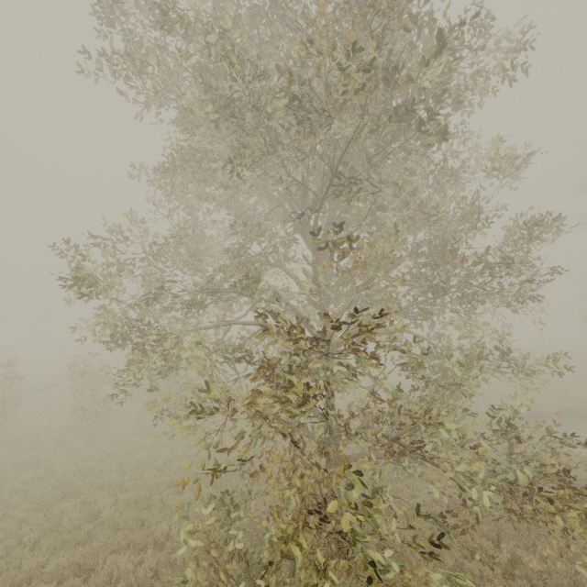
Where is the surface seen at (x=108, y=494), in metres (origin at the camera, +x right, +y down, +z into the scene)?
(-6.69, 7.29, 10.62)

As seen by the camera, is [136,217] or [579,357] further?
[579,357]

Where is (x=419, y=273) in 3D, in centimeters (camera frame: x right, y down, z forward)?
(327, -51, 761)

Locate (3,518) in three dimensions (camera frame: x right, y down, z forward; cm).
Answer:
(-926, 719, 937)

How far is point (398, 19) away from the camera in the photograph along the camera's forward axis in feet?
16.6

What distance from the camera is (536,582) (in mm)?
6527

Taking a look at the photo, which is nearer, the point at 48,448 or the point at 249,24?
the point at 249,24

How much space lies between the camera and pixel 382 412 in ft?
15.8

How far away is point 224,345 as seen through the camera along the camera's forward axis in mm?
8125

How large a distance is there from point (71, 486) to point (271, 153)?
13390 mm

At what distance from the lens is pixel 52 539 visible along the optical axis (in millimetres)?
8070

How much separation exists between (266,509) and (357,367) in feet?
23.8

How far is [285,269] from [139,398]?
1605cm

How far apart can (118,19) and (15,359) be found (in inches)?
719

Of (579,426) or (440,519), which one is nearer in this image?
(440,519)

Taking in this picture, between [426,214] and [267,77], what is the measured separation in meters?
4.65

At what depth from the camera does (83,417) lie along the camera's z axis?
15867 mm

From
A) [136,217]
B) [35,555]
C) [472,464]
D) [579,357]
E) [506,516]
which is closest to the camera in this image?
[472,464]

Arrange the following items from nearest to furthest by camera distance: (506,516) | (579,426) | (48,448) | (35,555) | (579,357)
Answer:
(506,516) → (35,555) → (48,448) → (579,426) → (579,357)

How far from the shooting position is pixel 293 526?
3512mm

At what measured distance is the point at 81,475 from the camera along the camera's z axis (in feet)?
38.5

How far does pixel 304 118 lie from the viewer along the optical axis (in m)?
4.43
